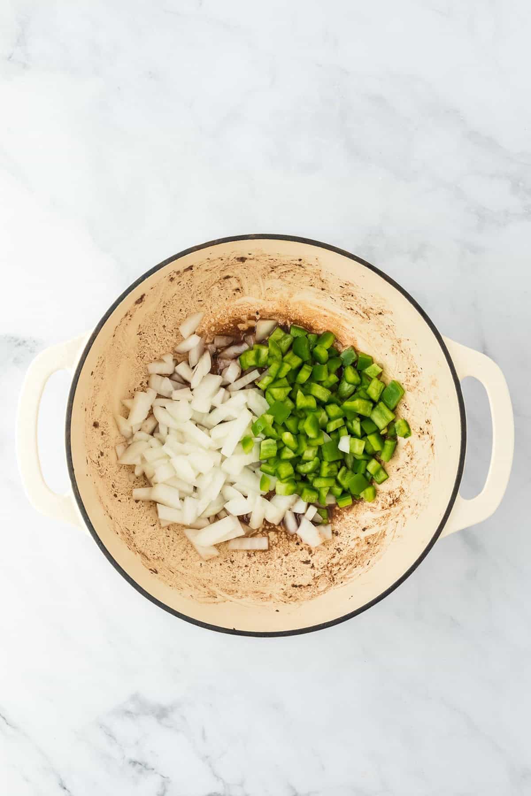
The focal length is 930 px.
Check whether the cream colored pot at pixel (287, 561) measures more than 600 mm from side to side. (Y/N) N
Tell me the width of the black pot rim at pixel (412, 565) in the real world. 263 mm
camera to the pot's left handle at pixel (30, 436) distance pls 606 mm
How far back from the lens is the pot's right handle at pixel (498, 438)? 622 mm
